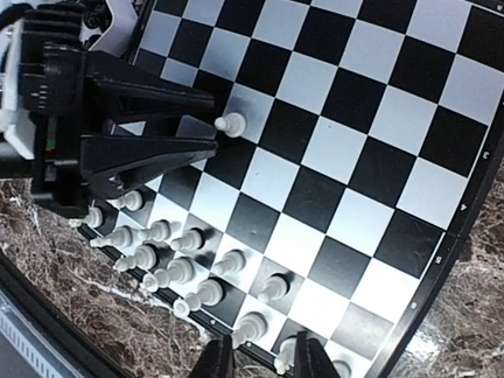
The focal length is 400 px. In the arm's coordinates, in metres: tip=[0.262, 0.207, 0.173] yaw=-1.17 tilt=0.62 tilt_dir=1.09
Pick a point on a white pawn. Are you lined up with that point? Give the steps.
White pawn: at (232, 123)
Spot straight below the gripper: (366, 244)
Error right in the picture: about -0.086 m
Error up in the picture: about 0.074 m
Picture right, in the arm's axes = (cos(yaw), sin(yaw)) = (cos(-1.17), sin(-1.17)) = (0.390, -0.921)
Picture up, in the arm's axes = (-sin(yaw), cos(yaw)) = (0.921, 0.390)
Move = error right * picture right + error up * picture up = -0.086 * (0.390, -0.921) + 0.074 * (0.921, 0.390) = (0.035, 0.108) m
Target = tip + move = (0.262, 0.207) + (0.035, 0.108) = (0.297, 0.315) m
Distance to move = sqrt(0.035^2 + 0.108^2) = 0.114 m
Lined up (within 0.02 m)? 0.114 >= 0.02, so no
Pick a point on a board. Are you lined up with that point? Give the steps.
Board: at (375, 72)
Spot straight below the gripper: (366, 244)
Error right in the picture: about 0.006 m
Error up in the picture: about 0.101 m
Picture right, in the arm's axes = (cos(yaw), sin(yaw)) = (cos(-1.17), sin(-1.17)) = (0.390, -0.921)
Picture up, in the arm's axes = (-sin(yaw), cos(yaw)) = (0.921, 0.390)
Move = error right * picture right + error up * picture up = 0.006 * (0.390, -0.921) + 0.101 * (0.921, 0.390) = (0.095, 0.034) m
Target = tip + move = (0.262, 0.207) + (0.095, 0.034) = (0.357, 0.241) m
Distance to move = sqrt(0.095^2 + 0.034^2) = 0.101 m
Lined up (within 0.02 m)? 0.101 >= 0.02, so no
